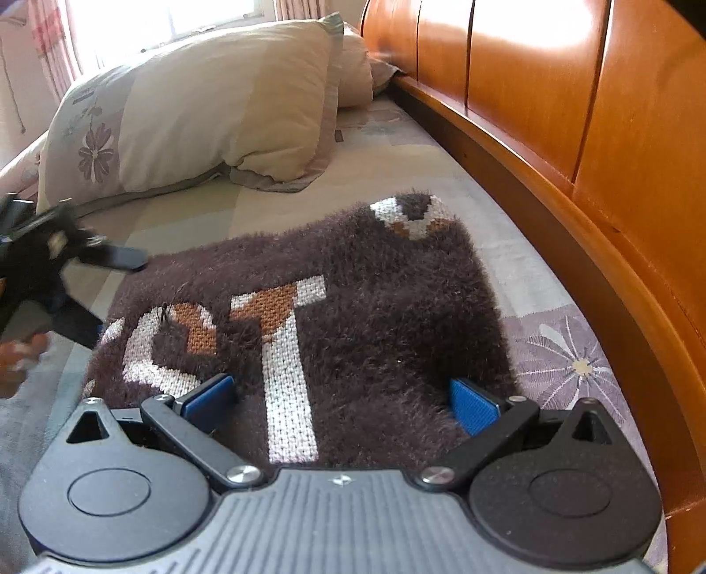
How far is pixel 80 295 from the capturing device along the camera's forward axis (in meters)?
0.313

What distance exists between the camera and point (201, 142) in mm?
445

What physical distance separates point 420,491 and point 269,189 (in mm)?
416

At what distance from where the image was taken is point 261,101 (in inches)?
16.54

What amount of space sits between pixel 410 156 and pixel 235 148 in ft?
0.871

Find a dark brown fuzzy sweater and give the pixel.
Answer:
[375, 309]

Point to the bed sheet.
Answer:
[564,353]

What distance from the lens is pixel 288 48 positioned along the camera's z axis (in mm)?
401

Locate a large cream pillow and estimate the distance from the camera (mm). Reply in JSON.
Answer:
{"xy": [198, 115], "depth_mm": 427}

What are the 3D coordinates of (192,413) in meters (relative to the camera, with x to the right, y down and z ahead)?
(-0.051, 0.034, 0.100)

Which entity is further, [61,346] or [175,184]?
[175,184]

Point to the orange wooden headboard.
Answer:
(573, 110)

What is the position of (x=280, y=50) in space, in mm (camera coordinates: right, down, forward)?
(-102, -424, 399)

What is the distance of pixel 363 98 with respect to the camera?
2.025 feet

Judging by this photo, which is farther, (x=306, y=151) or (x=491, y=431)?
(x=306, y=151)

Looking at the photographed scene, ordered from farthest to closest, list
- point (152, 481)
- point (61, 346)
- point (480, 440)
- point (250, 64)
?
point (250, 64)
point (61, 346)
point (480, 440)
point (152, 481)

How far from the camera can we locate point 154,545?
3.6 centimetres

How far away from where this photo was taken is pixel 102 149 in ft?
1.410

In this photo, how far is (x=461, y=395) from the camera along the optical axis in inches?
4.72

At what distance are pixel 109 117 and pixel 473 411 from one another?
683 mm

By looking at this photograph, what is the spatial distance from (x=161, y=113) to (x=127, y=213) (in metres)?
0.182
